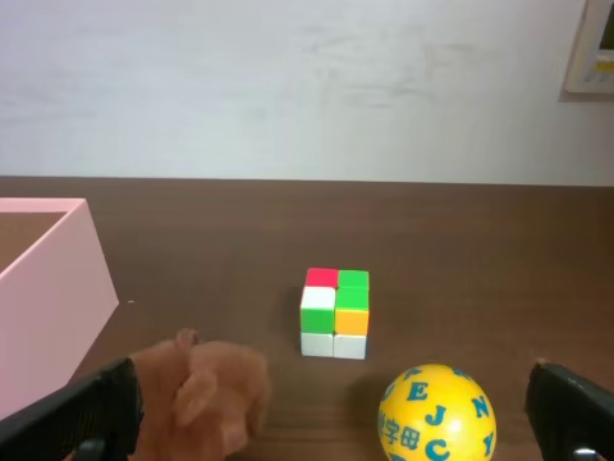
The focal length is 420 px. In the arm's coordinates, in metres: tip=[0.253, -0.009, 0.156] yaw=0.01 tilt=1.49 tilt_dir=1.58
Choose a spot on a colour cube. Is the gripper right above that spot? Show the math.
Colour cube: pixel (335, 311)
Going straight down, the gripper lands: below the image
Gap right in the image ≈ -0.001 m
Gap up in the image ≈ 0.162 m
Image right, in the arm's axes = (cos(yaw), sin(yaw)) = (cos(0.01), sin(0.01)) = (1.000, 0.010)
Image up, in the arm's axes = (-sin(yaw), cos(yaw)) = (-0.010, 1.000)
Move = gap right * image right + gap up * image up = -0.001 * (1.000, 0.010) + 0.162 * (-0.010, 1.000) = (-0.003, 0.162) m
Goal = tip + move = (0.253, -0.009) + (-0.003, 0.162) = (0.250, 0.153) m
Length of the move = sqrt((-0.003)^2 + 0.162^2) = 0.162 m
Lined up (within 0.02 m)? 0.162 >= 0.02, so no
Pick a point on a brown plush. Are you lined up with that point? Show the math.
Brown plush: pixel (210, 397)
Going straight down, the gripper lands: below the image
Gap right in the image ≈ -0.064 m
Gap up in the image ≈ 0.076 m
Image right, in the arm's axes = (cos(yaw), sin(yaw)) = (cos(0.01), sin(0.01)) = (1.000, 0.010)
Image up, in the arm's axes = (-sin(yaw), cos(yaw)) = (-0.010, 1.000)
Move = gap right * image right + gap up * image up = -0.064 * (1.000, 0.010) + 0.076 * (-0.010, 1.000) = (-0.065, 0.075) m
Goal = tip + move = (0.253, -0.009) + (-0.065, 0.075) = (0.188, 0.066) m
Length of the move = sqrt((-0.065)^2 + 0.075^2) = 0.099 m
Lined up (within 0.02 m)? 0.099 >= 0.02, so no
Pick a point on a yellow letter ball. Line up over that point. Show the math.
Yellow letter ball: pixel (438, 412)
Going straight down, the gripper lands: below the image
Gap right in the image ≈ 0.052 m
Gap up in the image ≈ 0.072 m
Image right, in the arm's axes = (cos(yaw), sin(yaw)) = (cos(0.01), sin(0.01)) = (1.000, 0.010)
Image up, in the arm's axes = (-sin(yaw), cos(yaw)) = (-0.010, 1.000)
Move = gap right * image right + gap up * image up = 0.052 * (1.000, 0.010) + 0.072 * (-0.010, 1.000) = (0.051, 0.073) m
Goal = tip + move = (0.253, -0.009) + (0.051, 0.073) = (0.304, 0.064) m
Length of the move = sqrt(0.051^2 + 0.073^2) = 0.089 m
Lined up before the move (within 0.02 m)? 0.089 >= 0.02, so no
